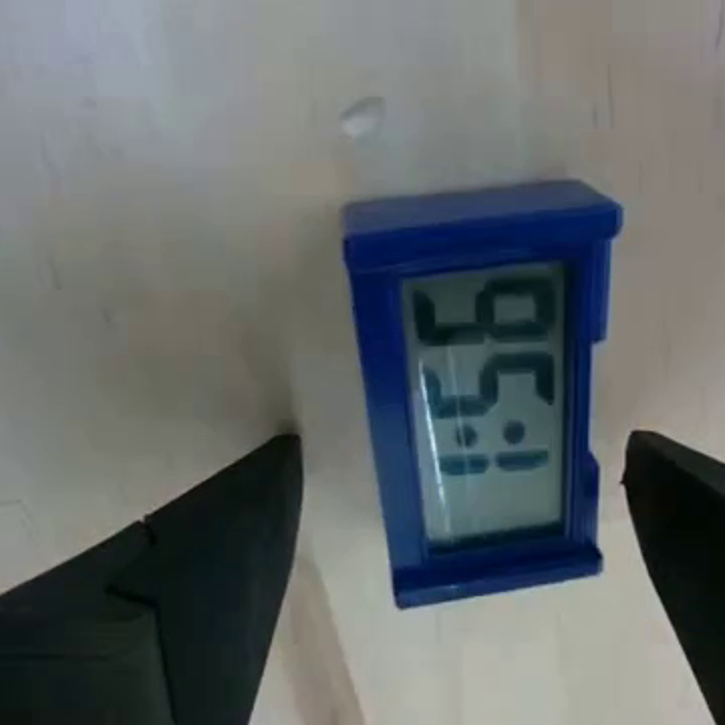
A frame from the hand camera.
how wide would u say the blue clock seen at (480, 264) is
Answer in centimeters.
roughly 3.3 cm
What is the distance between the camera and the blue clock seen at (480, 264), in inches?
roughly 3.4 in
